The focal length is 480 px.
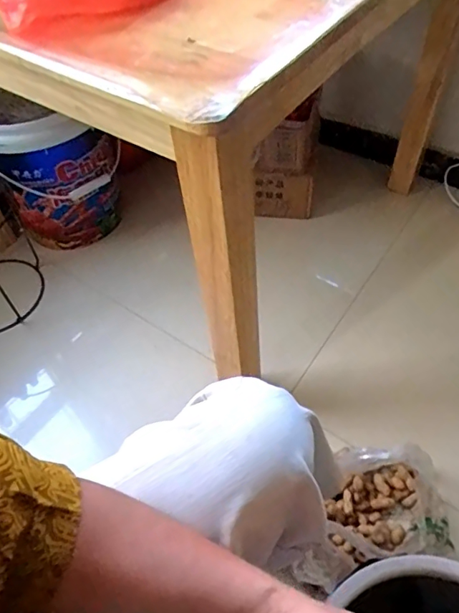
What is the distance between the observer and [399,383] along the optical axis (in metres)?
0.954

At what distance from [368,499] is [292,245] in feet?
2.027

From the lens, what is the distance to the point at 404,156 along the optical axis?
1225 mm

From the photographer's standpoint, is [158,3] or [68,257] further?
[68,257]

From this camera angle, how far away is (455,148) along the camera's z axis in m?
1.252

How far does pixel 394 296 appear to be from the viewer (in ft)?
3.390

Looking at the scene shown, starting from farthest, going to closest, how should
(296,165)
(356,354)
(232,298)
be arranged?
1. (296,165)
2. (356,354)
3. (232,298)

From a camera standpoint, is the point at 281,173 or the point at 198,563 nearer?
the point at 198,563

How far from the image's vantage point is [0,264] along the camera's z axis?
47.14 inches

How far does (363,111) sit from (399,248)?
55.8 cm

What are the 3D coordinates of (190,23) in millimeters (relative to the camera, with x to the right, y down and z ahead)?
(-43, -314, 512)

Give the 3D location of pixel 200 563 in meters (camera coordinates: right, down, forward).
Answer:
(-0.020, 0.176, 0.340)

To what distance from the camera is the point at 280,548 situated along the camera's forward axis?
46.2 cm

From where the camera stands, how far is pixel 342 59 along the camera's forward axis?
61.6cm

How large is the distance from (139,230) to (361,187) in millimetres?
606

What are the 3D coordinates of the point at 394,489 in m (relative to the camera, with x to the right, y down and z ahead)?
(0.268, 0.296, 0.807)

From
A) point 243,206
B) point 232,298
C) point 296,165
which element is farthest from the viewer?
point 296,165

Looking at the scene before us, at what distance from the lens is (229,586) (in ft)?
1.111

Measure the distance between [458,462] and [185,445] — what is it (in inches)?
26.05

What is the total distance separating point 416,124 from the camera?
116.7 centimetres

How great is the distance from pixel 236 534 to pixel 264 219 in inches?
37.98

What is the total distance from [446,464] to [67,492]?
0.739 m

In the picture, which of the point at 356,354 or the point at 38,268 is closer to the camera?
the point at 356,354
